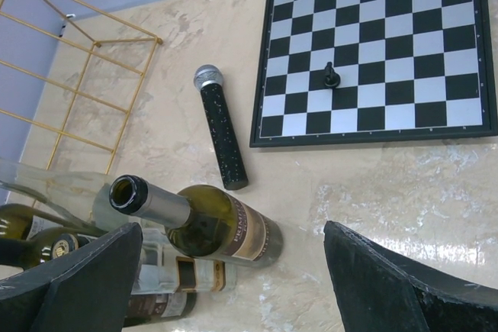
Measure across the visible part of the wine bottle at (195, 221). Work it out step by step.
True size ~ 6.9 cm
Endpoints: (190, 256), (201, 185)
Size in the image = sqrt((201 - 190)**2 + (256 - 185)**2) = 72 px
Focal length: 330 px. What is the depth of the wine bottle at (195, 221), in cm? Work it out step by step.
Depth = focal length * true size / size in the image = 330 * 6.9 / 72 = 31.6 cm
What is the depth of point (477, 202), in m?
0.390
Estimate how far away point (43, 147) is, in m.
0.770
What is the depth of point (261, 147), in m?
0.529
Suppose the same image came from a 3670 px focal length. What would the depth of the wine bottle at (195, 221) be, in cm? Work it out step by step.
Depth = focal length * true size / size in the image = 3670 * 6.9 / 72 = 351.7 cm
